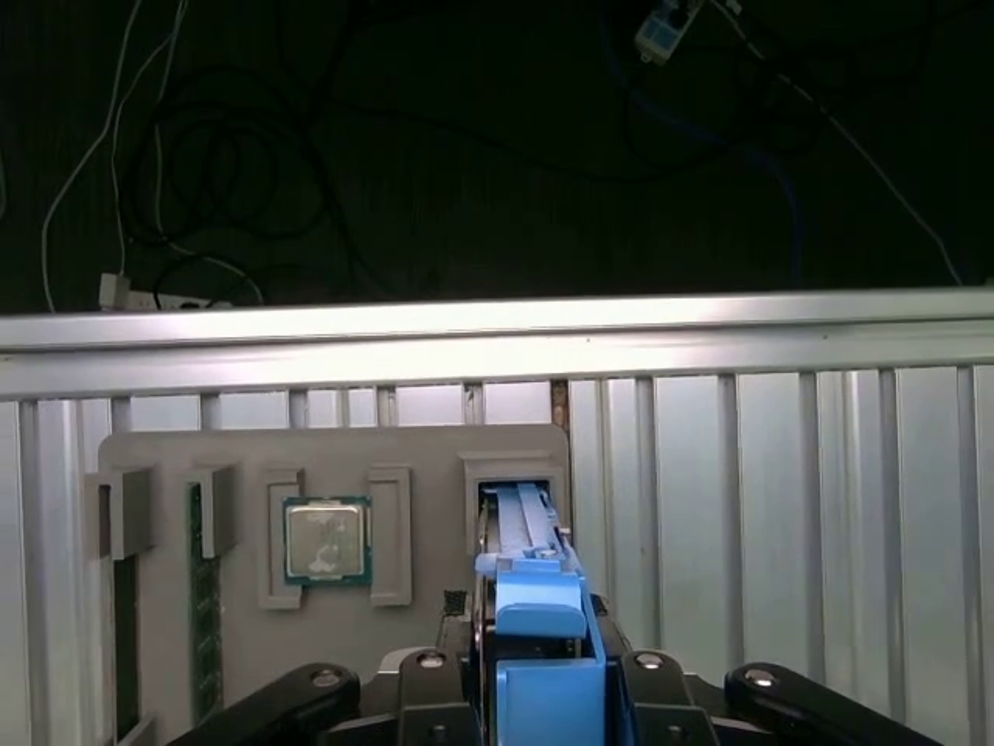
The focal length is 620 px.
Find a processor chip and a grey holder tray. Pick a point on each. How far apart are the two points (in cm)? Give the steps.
Processor chip: pixel (326, 541), depth ≈ 26.0 cm
Grey holder tray: pixel (156, 451), depth ≈ 26.9 cm
Gap in the image plane ≈ 8.6 cm
Depth gap = 26.9 - 26.0 = 0.9 cm
Total distance = √(gap in the image plane² + depth gap²) = √(8.6² + 0.9²) = 8.6 cm
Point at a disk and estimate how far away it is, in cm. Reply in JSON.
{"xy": [524, 526], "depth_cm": 19.0}
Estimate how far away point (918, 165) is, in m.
1.155
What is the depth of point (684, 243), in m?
1.133
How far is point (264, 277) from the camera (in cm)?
110.3
